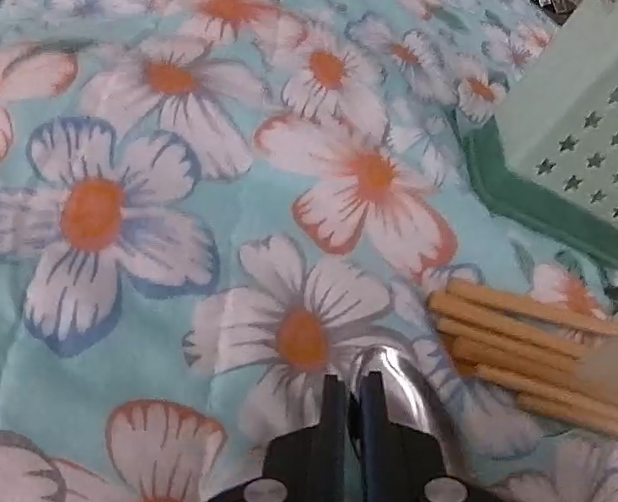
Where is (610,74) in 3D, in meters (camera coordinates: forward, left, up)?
(0.169, -0.116, 0.070)

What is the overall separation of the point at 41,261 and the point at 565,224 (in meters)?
0.223

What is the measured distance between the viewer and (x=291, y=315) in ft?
0.441

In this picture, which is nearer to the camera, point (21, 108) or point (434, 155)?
point (21, 108)

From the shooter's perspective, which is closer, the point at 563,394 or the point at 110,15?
the point at 563,394

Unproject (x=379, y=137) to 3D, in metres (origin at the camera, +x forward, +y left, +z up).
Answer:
(0.204, -0.028, 0.046)

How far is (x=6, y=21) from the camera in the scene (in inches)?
6.72

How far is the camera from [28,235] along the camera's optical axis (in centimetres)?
11.4

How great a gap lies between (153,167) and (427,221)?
0.089 m

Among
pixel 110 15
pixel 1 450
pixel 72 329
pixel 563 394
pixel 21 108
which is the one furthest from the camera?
pixel 110 15

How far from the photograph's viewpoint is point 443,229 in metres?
0.171

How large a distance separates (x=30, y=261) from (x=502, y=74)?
11.72 inches

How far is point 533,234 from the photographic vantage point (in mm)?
226

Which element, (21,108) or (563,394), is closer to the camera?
(21,108)

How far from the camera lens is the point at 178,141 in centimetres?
14.7

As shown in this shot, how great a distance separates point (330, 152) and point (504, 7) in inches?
11.98

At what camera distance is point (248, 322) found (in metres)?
0.128

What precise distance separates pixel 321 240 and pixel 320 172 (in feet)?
0.080

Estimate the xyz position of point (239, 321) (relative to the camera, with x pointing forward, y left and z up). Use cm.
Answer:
(12.7, 1.7, -1.7)

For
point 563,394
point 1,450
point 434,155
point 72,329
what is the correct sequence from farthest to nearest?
1. point 434,155
2. point 563,394
3. point 72,329
4. point 1,450

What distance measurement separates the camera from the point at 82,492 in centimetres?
9.0

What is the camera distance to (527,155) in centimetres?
20.7
